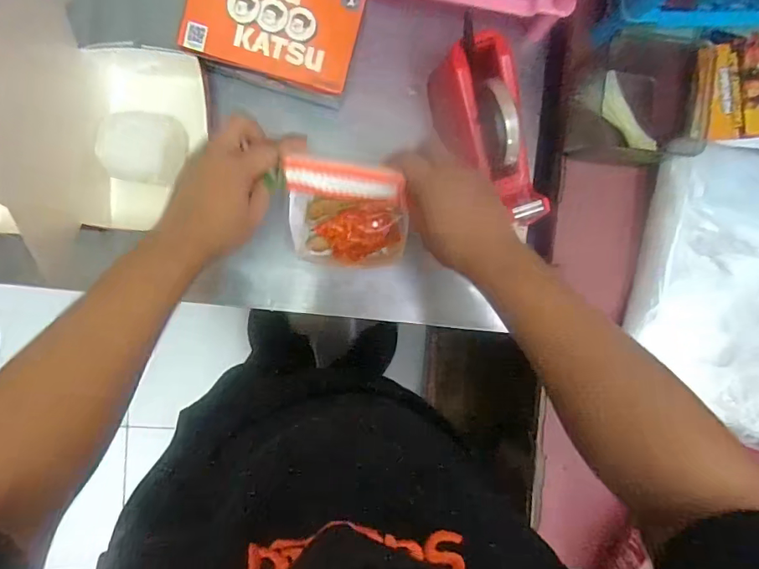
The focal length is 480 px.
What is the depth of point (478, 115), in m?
0.469
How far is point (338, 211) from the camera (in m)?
0.446
